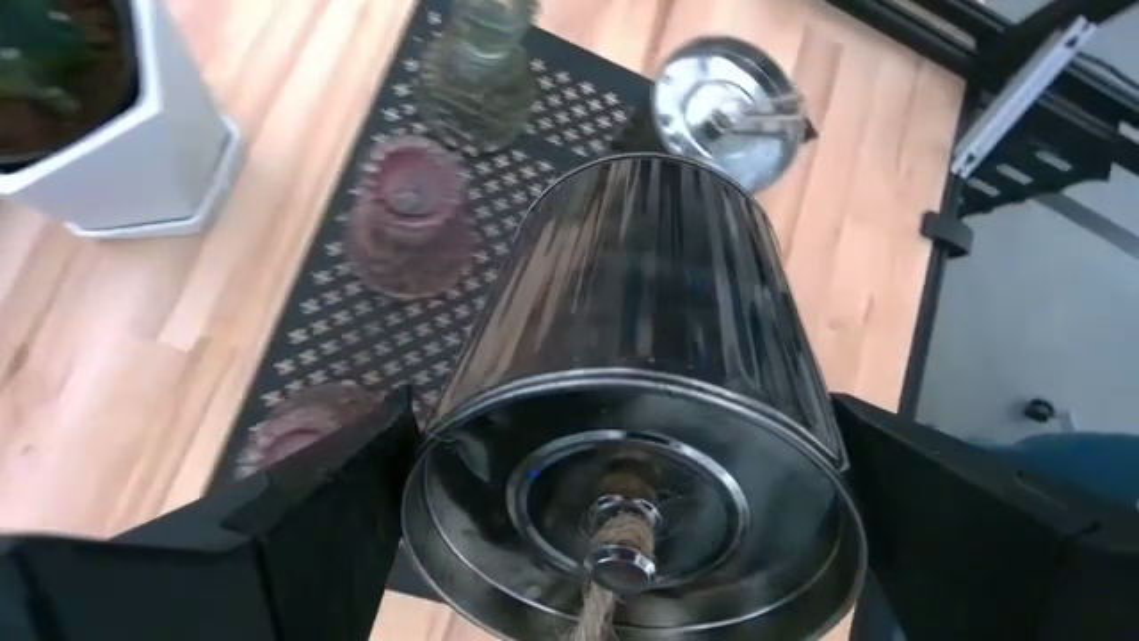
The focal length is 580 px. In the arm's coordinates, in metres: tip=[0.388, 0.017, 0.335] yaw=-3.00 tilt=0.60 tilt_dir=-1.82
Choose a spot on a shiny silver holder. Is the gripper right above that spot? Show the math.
Shiny silver holder: pixel (632, 358)
Spot straight below the gripper: (627, 426)
Error right in the picture ≈ -0.011 m
Error up in the picture ≈ 0.008 m
Picture right, in the arm's axes = (cos(yaw), sin(yaw)) = (cos(-3.00), sin(-3.00)) = (-0.990, -0.141)
Picture up, in the arm's axes = (-sin(yaw), cos(yaw)) = (0.141, -0.990)
Move = error right × picture right + error up × picture up = -0.011 × (-0.990, -0.141) + 0.008 × (0.141, -0.990) = (0.012, -0.006) m
Target = tip + move = (0.388, 0.017) + (0.012, -0.006) = (0.400, 0.011) m
Distance to move = √(0.012² + (-0.006)²) = 0.013 m
Lined up (within 0.02 m)? 0.013 < 0.02, so yes
